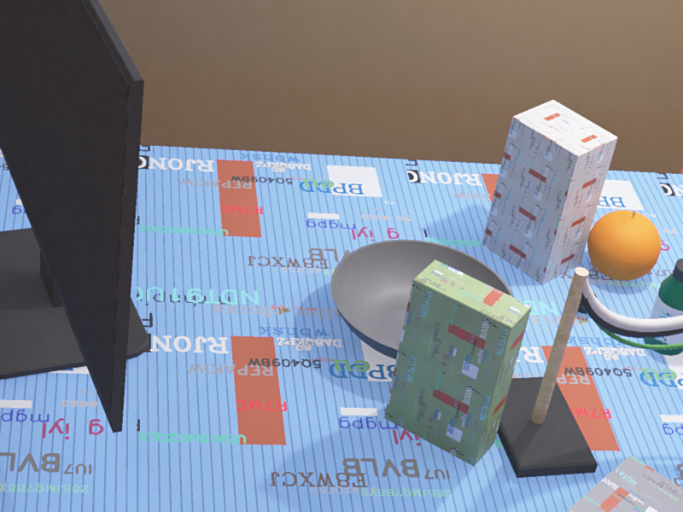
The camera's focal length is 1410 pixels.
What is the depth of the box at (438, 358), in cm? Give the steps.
True size ~ 10.5 cm
Endpoints: (398, 347), (511, 378)
Size in the image = sqrt((511 - 398)**2 + (378 - 347)**2) = 117 px
Depth = focal length * true size / size in the image = 1410 * 10.5 / 117 = 126.5 cm
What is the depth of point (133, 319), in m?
1.388
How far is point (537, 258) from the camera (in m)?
1.536
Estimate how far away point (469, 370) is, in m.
1.251
